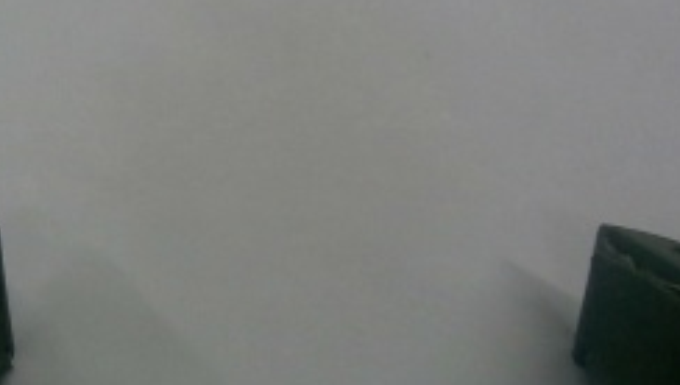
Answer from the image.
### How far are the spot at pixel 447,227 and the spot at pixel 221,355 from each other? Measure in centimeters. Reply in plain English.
distance from the spot at pixel 447,227 to the spot at pixel 221,355 is roughly 5 centimeters

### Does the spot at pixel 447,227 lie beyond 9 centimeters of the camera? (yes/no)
yes

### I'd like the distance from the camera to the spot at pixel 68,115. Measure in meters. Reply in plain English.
The estimated depth of the spot at pixel 68,115 from the camera is 0.12 meters.

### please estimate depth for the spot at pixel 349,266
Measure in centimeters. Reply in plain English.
Measured from the camera, the spot at pixel 349,266 is 12 centimeters away.

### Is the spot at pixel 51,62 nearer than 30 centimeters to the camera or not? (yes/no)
yes

